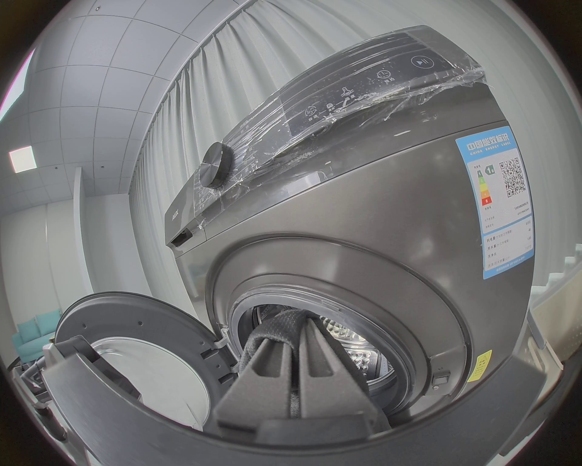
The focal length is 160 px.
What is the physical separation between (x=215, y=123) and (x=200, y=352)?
1.244 meters

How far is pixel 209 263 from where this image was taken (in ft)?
0.804

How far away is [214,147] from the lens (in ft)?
0.574

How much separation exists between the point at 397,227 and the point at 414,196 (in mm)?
27

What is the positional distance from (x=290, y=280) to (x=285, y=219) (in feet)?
0.243

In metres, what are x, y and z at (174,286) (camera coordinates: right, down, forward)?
(-1.494, 0.691, 1.653)

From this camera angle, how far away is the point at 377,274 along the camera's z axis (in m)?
0.124

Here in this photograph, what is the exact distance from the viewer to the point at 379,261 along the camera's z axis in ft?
0.394

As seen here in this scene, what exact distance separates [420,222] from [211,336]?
402 millimetres

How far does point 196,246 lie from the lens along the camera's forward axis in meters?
0.257

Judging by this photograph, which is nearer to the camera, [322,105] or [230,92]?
[322,105]

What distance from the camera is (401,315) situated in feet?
0.392

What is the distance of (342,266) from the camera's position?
14.1 centimetres

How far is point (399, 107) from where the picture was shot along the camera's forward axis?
82 millimetres

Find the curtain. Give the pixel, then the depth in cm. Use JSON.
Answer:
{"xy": [182, 122], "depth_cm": 107.2}

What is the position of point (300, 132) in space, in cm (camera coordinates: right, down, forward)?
(0.7, -8.5, 12.0)

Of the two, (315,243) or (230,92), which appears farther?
(230,92)

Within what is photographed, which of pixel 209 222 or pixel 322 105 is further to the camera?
pixel 209 222
